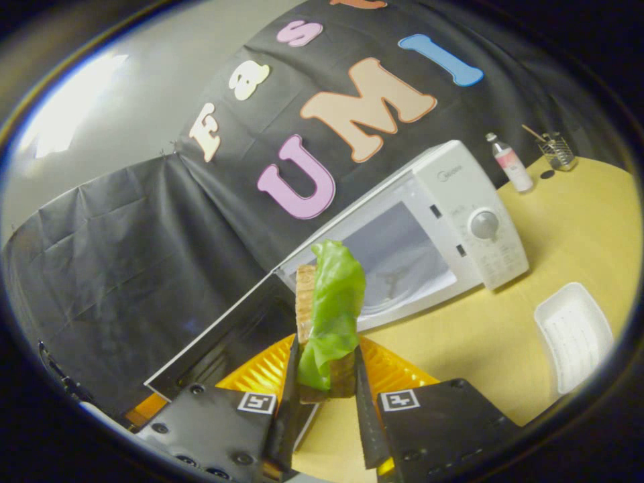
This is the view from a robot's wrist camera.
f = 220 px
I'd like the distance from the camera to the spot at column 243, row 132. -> About 75.1 centimetres.
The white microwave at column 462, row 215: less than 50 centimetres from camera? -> Yes.
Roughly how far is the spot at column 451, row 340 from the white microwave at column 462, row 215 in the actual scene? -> About 20.3 centimetres.
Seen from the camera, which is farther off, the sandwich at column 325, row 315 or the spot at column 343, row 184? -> The spot at column 343, row 184.
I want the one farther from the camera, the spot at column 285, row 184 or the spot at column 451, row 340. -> The spot at column 285, row 184.
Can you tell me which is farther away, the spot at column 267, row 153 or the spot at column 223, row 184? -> The spot at column 223, row 184.
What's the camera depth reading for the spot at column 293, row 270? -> About 40.7 centimetres.
